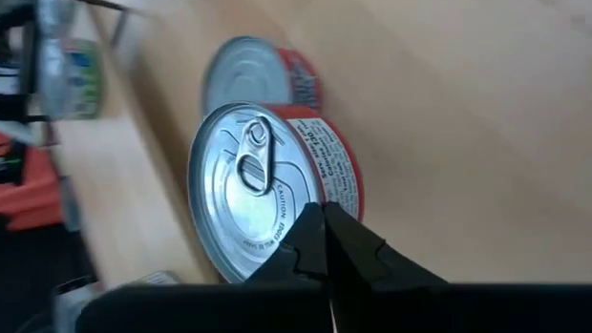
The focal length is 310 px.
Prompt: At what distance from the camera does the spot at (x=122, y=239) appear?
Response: I'd estimate 12.9 inches.

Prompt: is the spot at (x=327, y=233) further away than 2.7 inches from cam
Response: yep

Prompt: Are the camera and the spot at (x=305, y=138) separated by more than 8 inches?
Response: nope

